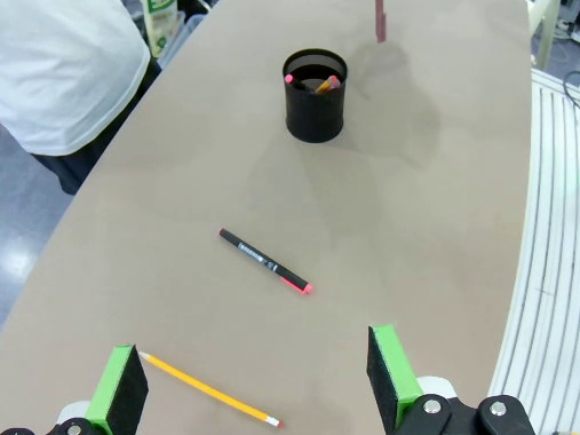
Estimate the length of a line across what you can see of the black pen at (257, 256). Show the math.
Actual size ≈ 13.2 cm
Edge pixels: (220, 232), (310, 291)
Size in the image = √((310 - 220)² + (291 - 232)²) = 108 px
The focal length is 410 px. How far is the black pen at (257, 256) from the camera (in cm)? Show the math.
Depth = focal length · actual size / size in the image = 410 · 13.2 / 108 = 50.1 cm
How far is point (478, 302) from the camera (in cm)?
43.9
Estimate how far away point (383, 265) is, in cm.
47.7
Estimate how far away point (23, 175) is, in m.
1.857
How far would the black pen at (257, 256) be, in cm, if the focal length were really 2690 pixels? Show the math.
Depth = focal length · actual size / size in the image = 2690 · 13.2 / 108 = 328.8 cm
